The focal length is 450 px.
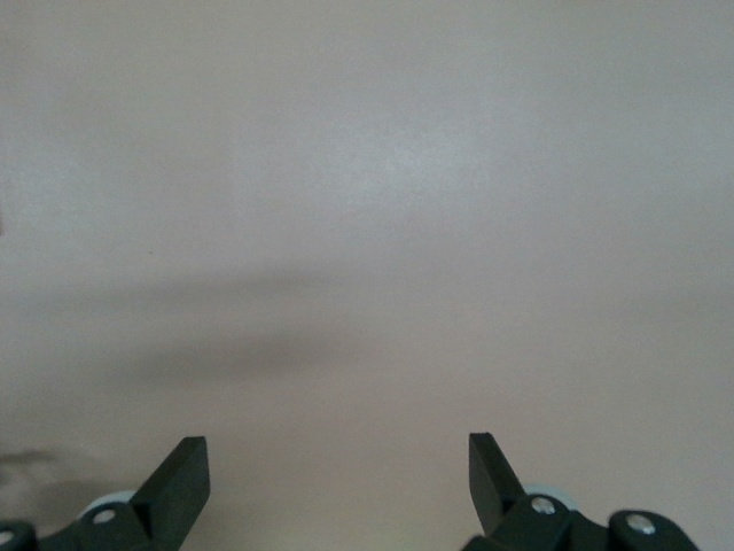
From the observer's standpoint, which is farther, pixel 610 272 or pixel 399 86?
pixel 610 272

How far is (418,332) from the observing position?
1.983ft

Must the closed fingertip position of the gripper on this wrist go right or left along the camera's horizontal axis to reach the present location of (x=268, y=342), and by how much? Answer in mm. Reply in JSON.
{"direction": "left", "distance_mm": 123}

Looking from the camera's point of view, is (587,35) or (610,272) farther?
(610,272)

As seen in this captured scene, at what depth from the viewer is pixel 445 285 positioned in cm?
59.7

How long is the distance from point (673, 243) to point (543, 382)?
0.872ft

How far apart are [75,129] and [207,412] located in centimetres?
39.1

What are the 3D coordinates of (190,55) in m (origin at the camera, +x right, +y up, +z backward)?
(-0.214, 0.265, -0.526)

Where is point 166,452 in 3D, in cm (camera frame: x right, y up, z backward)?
(-27.7, -23.9, -60.1)

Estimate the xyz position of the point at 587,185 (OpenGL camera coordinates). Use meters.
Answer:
(0.292, 0.123, -0.591)

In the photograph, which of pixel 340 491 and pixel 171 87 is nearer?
pixel 171 87

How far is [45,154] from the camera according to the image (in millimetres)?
529

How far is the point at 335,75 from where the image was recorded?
54.3 centimetres

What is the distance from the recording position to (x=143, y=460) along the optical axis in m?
0.599

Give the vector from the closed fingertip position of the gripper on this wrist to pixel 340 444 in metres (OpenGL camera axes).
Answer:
(-0.031, -0.175, -0.456)

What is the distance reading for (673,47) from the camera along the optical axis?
1.875 ft

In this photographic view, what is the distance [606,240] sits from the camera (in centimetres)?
60.6

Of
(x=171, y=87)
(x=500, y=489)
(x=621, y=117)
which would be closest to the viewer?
(x=500, y=489)

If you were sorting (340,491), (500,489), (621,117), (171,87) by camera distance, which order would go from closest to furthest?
(500,489), (171,87), (621,117), (340,491)

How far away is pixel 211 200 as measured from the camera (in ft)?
1.820

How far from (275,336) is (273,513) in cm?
26.1

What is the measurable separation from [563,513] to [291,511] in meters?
0.618

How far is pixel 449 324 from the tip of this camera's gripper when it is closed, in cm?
45.8

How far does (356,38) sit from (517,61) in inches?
8.11

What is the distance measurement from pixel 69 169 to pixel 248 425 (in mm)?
394

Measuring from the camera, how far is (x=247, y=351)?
589mm

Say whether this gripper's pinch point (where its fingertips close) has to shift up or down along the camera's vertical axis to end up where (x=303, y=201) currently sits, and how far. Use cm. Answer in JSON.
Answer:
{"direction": "up", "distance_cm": 15.6}
